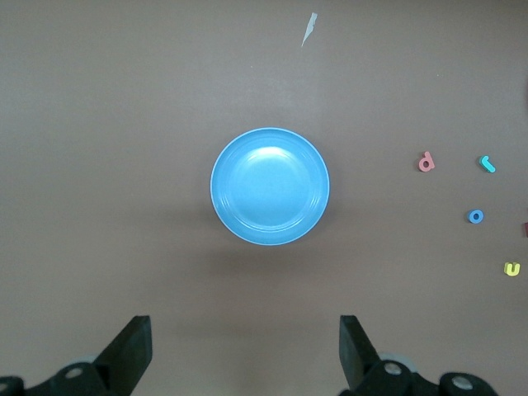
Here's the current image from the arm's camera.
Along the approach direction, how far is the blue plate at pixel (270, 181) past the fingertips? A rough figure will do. Still 15 inches.
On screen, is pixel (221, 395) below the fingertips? Yes.
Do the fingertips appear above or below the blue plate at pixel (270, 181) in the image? In the image, the fingertips are below the blue plate at pixel (270, 181).
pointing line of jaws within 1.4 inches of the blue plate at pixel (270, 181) No.
